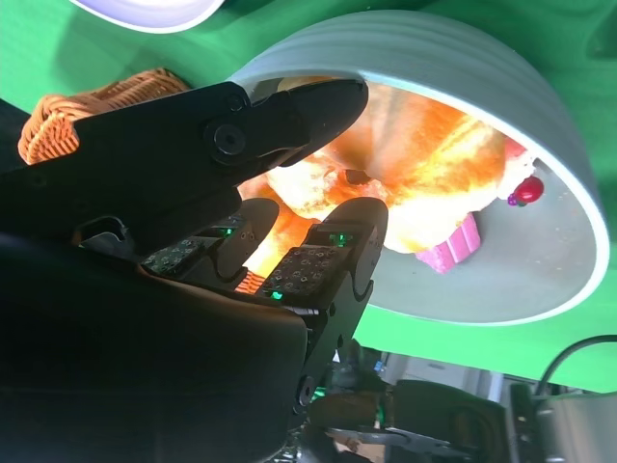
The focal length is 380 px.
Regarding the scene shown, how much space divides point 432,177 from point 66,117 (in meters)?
0.224

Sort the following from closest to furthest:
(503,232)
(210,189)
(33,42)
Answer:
(210,189)
(503,232)
(33,42)

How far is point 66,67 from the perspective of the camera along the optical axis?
1.118 ft

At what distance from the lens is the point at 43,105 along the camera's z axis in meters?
0.232

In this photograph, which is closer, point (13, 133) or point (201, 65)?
point (201, 65)

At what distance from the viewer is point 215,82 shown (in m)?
0.280

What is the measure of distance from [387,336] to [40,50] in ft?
2.004

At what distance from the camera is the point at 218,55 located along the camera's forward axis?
250 mm

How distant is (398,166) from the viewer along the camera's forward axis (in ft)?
0.496

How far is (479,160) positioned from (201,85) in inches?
8.92

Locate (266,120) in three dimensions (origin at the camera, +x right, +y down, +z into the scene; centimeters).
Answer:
(-1.1, -2.5, 8.4)

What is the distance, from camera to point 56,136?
0.249 m

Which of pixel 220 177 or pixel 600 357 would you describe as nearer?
pixel 220 177

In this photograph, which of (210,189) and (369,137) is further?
(369,137)

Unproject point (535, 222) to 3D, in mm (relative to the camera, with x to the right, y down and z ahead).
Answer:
(123, -5, 207)

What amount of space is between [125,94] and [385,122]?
0.203 metres

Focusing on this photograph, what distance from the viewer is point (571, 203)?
0.580 feet

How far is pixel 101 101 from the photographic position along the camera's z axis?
0.240m

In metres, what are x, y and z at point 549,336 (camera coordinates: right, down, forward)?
(0.269, 0.121, 0.423)

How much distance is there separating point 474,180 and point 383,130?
0.136 ft

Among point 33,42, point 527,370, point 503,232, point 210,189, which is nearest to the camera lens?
point 210,189

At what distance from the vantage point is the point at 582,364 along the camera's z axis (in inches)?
17.93

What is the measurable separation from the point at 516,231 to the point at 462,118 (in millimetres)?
117
